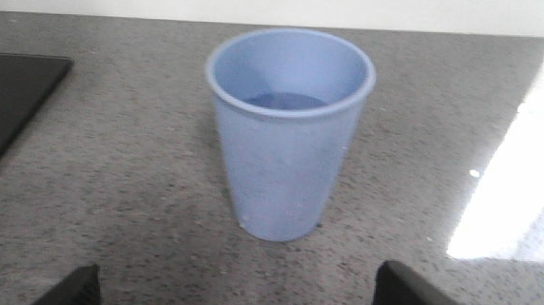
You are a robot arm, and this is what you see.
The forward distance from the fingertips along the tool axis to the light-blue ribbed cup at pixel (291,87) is 7 inches.
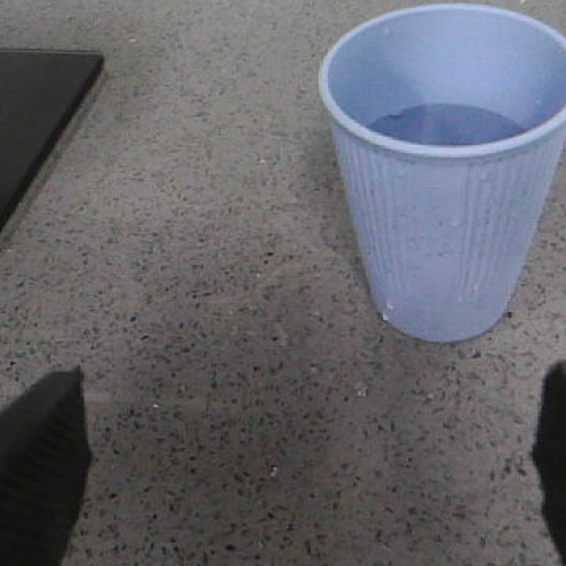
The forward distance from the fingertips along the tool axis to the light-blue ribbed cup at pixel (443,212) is 5 inches.
